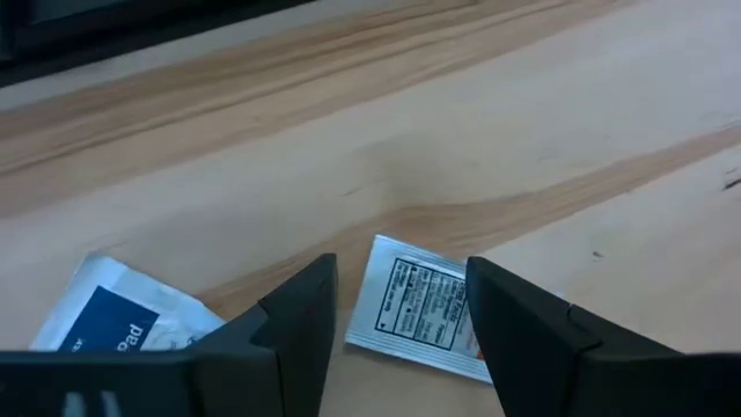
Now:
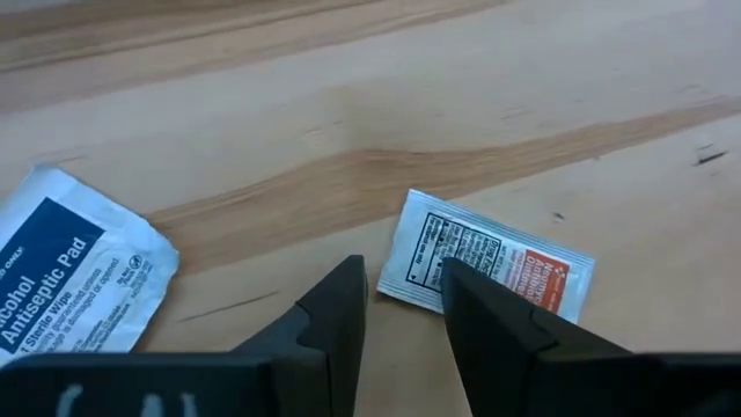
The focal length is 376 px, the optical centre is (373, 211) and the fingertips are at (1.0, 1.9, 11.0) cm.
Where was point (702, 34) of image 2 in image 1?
[721, 59]
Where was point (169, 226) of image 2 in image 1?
[220, 304]
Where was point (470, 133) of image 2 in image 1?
[505, 181]
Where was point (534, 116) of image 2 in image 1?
[564, 156]
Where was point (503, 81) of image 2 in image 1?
[532, 125]
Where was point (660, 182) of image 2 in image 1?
[692, 210]
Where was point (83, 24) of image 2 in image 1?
[119, 103]
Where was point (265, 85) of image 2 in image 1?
[300, 152]
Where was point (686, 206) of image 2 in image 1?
[718, 232]
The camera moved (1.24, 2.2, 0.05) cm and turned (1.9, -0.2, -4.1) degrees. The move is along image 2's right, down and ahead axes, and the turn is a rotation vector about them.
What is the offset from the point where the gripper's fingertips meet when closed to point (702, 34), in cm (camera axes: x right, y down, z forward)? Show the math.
Match in image 1: (721, 59)
Lens distortion: small
Corrected for the turn = (721, 59) rotated by (-1.9, 0.2, 4.1) degrees = (729, 98)
Shift in y = 98 − 34 = 64 px
Pixels from centre = 98 − 211 = -113 px
Depth = (focal length × move down − pixels from centre × move ahead) ÷ shift = (376 × 2.2 − (-113) × 0.05) ÷ 64 = (827.2 − (-5.65)) ÷ 64 = 832.85 ÷ 64 = 13.0 cm
Right of the camera = (x − centre x) × depth ÷ focal length = (702 − 373) × 13.0 ÷ 376 = 11.4 cm
Down from the camera = (y − centre y) × depth ÷ focal length = (34 − 211) × 13.0 ÷ 376 = -6.1 cm
From the fingertips = (right, down, depth) − fingertips = (11.4, -6.1, 13.0) − (1.0, 1.9, 11.0) = (10.4, -8.0, 2.0) cm
Is that point where the fingertips would close? no
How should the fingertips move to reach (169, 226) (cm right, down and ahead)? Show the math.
Match in image 1: (220, 304)
Lens distortion: small
Corrected for the turn = (220, 304) rotated by (-1.9, 0.2, 4.1) degrees = (214, 306)
Shift in y = 306 − 226 = 80 px
Pixels from centre = 306 − 211 = 95 px
Depth = (focal length × move down − pixels from centre × move ahead) ÷ shift = (376 × 2.2 − 95 × 0.05) ÷ 80 = (827.2 − 4.75) ÷ 80 = 822.45 ÷ 80 = 10.3 cm
Right of the camera = (x − centre x) × depth ÷ focal length = (169 − 373) × 10.3 ÷ 376 = -5.6 cm
Down from the camera = (y − centre y) × depth ÷ focal length = (226 − 211) × 10.3 ÷ 376 = 0.4 cm
From the fingertips = (right, down, depth) − fingertips = (-5.6, 0.4, 10.3) − (1.0, 1.9, 11.0) = (-6.6, -1.5, -0.7) cm
Is that point where the fingertips would close? no
